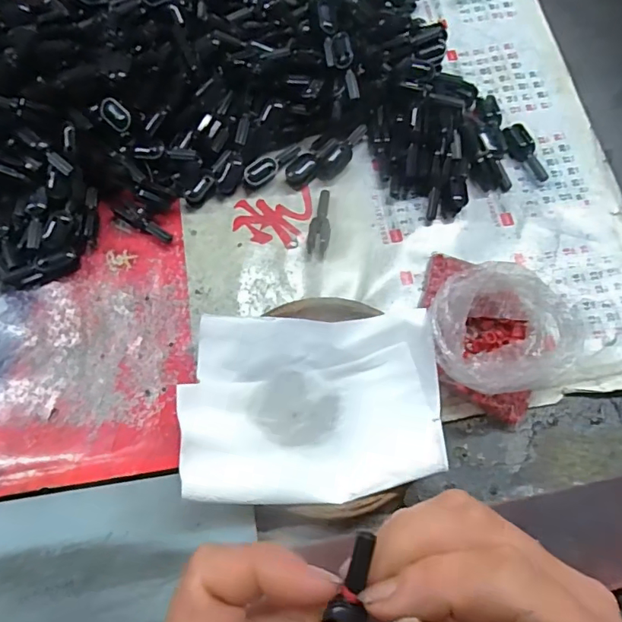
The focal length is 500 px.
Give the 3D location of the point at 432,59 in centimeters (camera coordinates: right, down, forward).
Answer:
(8.0, -16.6, 33.1)

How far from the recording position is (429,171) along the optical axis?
0.304 metres

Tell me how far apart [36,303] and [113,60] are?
14.8 cm

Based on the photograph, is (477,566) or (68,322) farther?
(68,322)

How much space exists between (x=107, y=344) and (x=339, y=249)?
14.6 cm

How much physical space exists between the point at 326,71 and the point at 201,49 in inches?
3.10

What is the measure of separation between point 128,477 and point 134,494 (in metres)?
0.010

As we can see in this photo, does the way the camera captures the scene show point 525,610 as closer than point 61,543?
Yes

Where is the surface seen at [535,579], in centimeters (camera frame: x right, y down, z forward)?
(6.1, 7.3, 13.6)

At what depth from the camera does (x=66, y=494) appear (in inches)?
10.00

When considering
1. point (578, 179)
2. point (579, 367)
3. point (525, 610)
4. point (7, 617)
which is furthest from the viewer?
point (578, 179)

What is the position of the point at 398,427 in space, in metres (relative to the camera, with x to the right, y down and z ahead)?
(0.045, 0.059, 0.254)

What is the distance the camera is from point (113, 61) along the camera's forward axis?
0.287 meters

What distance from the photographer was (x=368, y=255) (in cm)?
30.6

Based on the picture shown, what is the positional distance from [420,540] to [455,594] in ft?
0.064

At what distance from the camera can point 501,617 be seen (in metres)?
0.132

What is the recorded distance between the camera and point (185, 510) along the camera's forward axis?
247 mm

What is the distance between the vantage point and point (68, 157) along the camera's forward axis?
0.942 ft

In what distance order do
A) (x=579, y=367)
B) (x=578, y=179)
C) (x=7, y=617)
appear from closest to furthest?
(x=7, y=617) < (x=579, y=367) < (x=578, y=179)

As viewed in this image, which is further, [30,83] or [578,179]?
[578,179]

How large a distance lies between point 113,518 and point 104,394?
0.065 m

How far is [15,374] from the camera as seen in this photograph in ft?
0.911

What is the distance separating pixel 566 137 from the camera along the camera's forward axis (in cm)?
33.3
